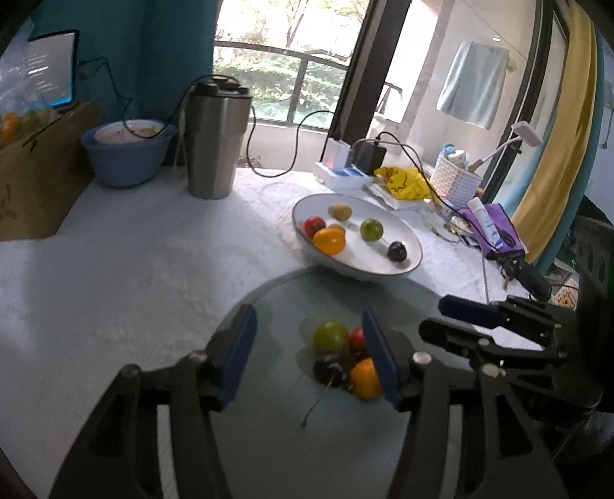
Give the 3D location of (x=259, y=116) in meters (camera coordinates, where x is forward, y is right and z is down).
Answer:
(1.729, -0.379, -1.074)

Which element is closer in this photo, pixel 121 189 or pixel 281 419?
pixel 281 419

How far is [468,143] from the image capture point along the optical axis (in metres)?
1.327

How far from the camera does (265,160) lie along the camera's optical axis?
1.790 meters

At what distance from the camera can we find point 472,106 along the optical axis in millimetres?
1145

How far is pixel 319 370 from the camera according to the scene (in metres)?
0.157

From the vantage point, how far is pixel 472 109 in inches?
45.31

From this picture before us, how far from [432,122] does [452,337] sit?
7.140 feet

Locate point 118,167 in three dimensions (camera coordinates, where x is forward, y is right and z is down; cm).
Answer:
(24.4, -25.9, -11.3)

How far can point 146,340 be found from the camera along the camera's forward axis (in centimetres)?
15.2

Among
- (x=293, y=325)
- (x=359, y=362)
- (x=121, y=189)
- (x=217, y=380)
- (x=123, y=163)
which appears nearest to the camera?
(x=217, y=380)

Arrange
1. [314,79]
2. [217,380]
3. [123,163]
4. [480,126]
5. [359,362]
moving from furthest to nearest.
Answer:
1. [314,79]
2. [480,126]
3. [123,163]
4. [359,362]
5. [217,380]

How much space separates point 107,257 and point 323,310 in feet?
0.770

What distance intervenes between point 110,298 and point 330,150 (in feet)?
1.420

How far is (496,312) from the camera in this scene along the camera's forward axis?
0.138 meters

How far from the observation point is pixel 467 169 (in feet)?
1.561

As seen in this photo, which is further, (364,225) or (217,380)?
(364,225)

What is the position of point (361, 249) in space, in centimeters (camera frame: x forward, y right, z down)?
(30.8, 7.1, 0.0)

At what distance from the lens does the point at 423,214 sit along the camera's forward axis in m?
0.465

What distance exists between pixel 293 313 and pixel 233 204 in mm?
190

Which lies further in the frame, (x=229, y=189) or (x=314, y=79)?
(x=314, y=79)

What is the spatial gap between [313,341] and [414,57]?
2373mm

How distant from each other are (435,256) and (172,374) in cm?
38.7
